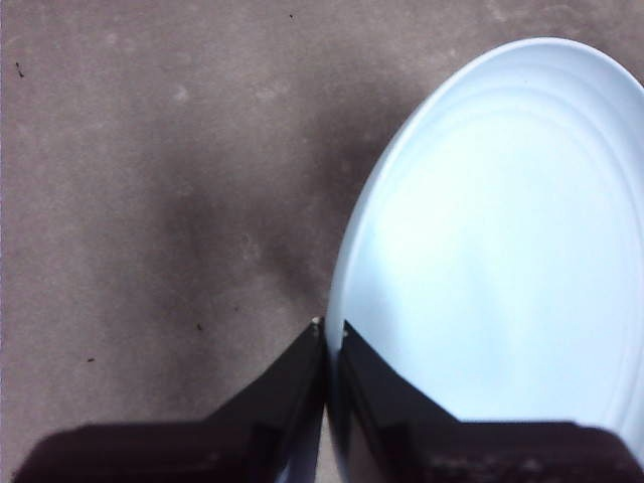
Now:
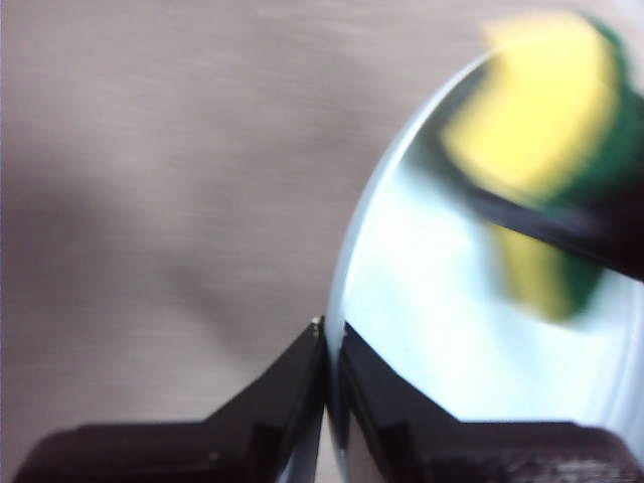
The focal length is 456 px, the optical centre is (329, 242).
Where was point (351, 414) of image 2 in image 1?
on the gripper
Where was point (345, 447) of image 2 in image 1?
on the gripper
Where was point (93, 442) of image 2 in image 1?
on the gripper
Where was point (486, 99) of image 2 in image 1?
out of view
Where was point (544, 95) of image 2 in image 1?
out of view
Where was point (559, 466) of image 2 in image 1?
on the gripper
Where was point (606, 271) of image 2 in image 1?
out of view
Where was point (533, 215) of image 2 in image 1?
out of view
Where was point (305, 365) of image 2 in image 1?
on the gripper
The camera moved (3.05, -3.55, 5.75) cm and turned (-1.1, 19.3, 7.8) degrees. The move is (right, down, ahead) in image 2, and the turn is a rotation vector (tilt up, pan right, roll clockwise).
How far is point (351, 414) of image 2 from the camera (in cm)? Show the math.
Same point in image 1: it moves with the camera, so can't triangulate
Estimated depth ≈ 9.7 cm
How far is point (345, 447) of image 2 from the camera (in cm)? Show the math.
Same point in image 1: it moves with the camera, so can't triangulate
Estimated depth ≈ 10.7 cm
